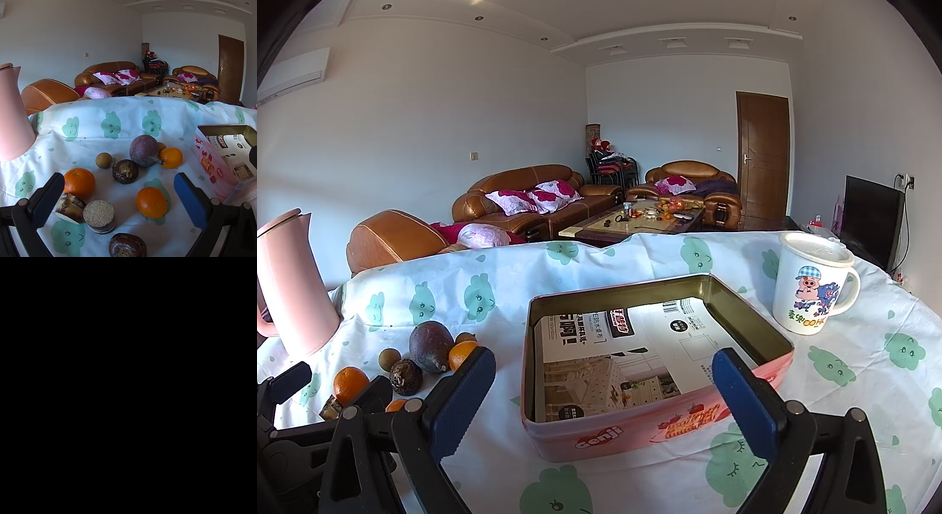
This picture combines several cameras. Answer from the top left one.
Prompt: I'm about to grab the small brown longan at (x=103, y=160). How wide is it? Answer in a sentence.
Response: Width-wise, the small brown longan at (x=103, y=160) comes in at 2.6 centimetres.

Prompt: How long would a straight line from the small brown longan at (x=103, y=160) to the cloud-print tablecloth at (x=84, y=122) be? Answer in a sentence.
Response: In the real scene, the small brown longan at (x=103, y=160) and the cloud-print tablecloth at (x=84, y=122) are separated by 13.1 centimetres, point to point.

Prompt: what depth is the small brown longan at (x=103, y=160) at
Answer in a sentence.
Response: The small brown longan at (x=103, y=160) sits 20.6 centimetres from the camera.

Prompt: At what distance from the camera does the purple passion fruit at (x=144, y=150) appear? Answer in a sentence.
Response: The purple passion fruit at (x=144, y=150) lies at roughly 18.7 centimetres from the camera.

